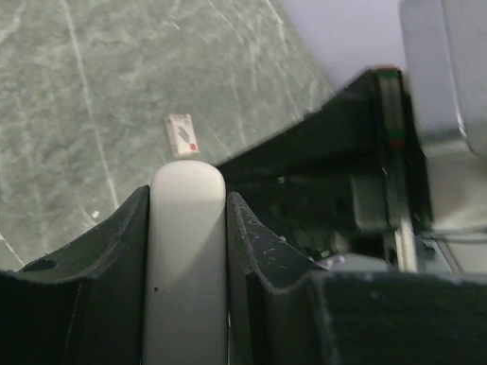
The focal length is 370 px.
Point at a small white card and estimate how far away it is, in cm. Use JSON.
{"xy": [180, 127], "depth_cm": 47.1}
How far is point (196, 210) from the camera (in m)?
0.126
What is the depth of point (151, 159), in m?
0.454
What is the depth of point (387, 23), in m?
0.628
